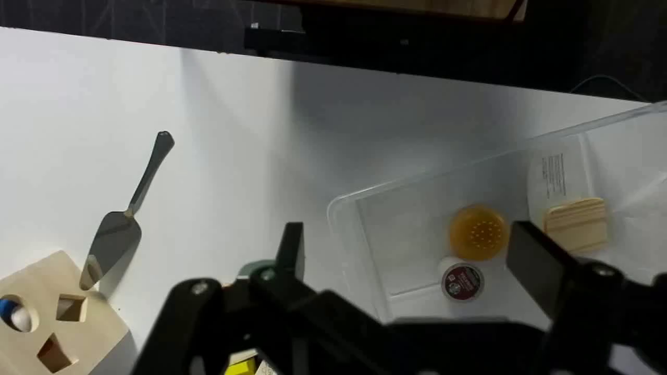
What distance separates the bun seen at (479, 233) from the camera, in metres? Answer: I'd say 0.457 m.
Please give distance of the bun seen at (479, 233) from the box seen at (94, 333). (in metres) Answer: Close to 0.482 m.
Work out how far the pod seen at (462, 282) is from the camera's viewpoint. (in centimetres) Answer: It's roughly 47.9 cm from the lens.
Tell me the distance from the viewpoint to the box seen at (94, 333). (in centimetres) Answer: Looks like 46.7 cm.
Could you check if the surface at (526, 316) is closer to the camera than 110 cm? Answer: yes
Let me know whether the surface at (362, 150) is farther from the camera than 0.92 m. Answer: no
